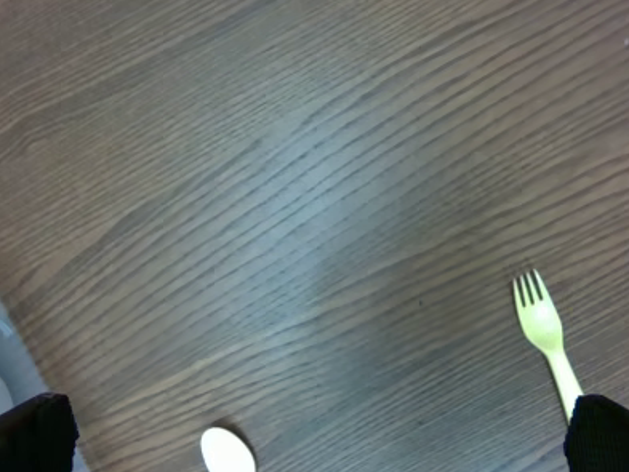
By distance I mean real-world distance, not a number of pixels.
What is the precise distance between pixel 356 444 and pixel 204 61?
0.29 meters

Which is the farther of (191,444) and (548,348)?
(191,444)

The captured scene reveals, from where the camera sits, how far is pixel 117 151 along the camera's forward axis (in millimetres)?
380

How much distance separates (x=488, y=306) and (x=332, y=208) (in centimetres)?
12.8

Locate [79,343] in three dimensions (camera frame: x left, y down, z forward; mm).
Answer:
(175, 80, 385)

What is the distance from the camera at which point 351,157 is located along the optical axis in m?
0.37

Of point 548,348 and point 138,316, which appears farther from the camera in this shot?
point 138,316

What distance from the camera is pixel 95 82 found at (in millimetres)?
381

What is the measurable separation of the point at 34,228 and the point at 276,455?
24.6cm

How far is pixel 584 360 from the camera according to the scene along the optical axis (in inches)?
14.02

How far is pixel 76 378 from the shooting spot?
38.6 centimetres

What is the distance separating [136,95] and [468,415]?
330 millimetres

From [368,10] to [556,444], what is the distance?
32.9 centimetres

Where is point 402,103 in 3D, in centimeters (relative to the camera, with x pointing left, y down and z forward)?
(-6.2, -9.3, 36.3)

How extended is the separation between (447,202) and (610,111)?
0.13 metres

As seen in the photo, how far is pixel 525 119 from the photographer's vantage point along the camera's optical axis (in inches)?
14.03

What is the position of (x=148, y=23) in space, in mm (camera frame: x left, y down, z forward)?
(122, -155, 377)

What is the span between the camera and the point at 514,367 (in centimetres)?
36.0

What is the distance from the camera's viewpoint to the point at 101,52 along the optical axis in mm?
380

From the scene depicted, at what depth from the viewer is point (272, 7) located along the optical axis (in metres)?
0.37
